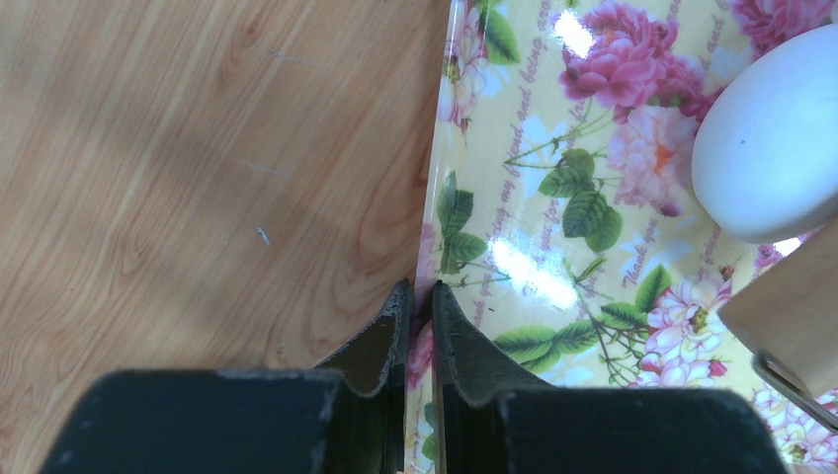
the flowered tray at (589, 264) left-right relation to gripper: Right
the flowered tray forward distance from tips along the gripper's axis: 7 millimeters
